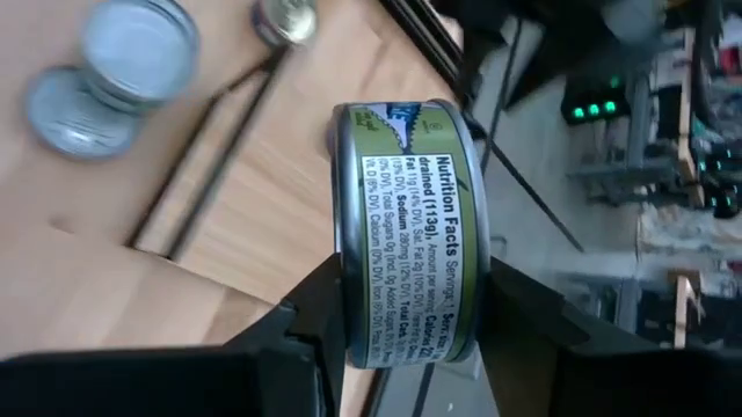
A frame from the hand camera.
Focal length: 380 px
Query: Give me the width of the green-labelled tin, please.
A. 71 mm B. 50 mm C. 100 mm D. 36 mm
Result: D
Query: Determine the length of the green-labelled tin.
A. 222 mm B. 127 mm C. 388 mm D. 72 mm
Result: D
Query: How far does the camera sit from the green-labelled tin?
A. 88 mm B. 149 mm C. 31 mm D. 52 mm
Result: A
